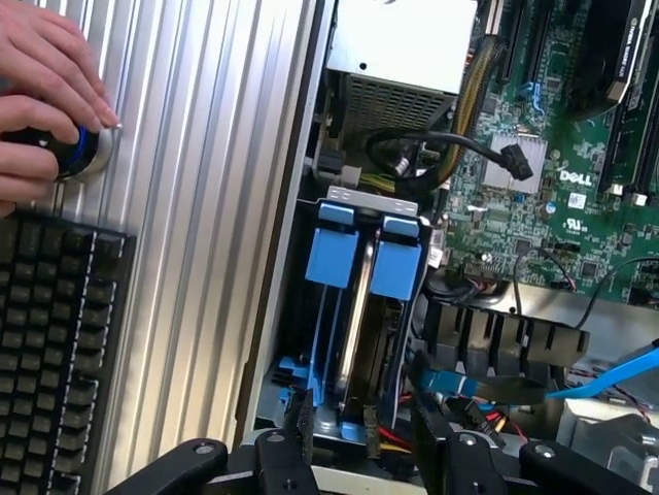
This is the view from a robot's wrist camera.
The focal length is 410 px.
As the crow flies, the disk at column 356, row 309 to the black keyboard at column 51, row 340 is 27 cm.
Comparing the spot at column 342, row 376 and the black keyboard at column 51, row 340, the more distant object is the black keyboard at column 51, row 340.
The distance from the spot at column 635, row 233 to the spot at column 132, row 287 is 43 cm.
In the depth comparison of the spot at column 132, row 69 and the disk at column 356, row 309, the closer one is the disk at column 356, row 309.
